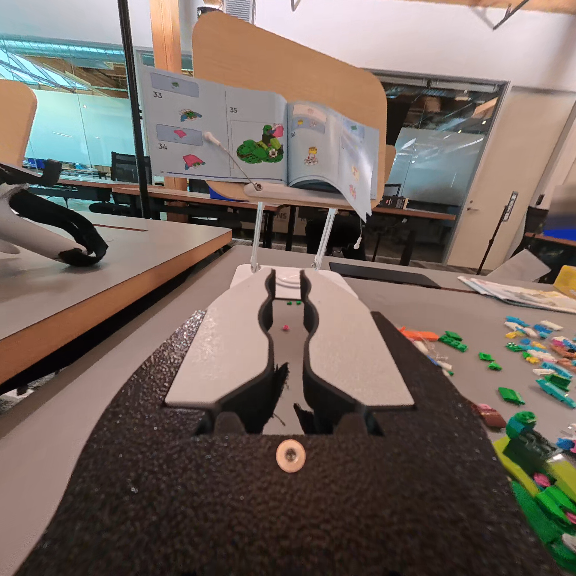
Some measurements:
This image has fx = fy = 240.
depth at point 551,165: 3370mm.
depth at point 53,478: 138mm.
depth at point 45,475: 139mm.
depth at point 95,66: 3586mm.
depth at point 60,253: 289mm.
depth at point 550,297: 559mm.
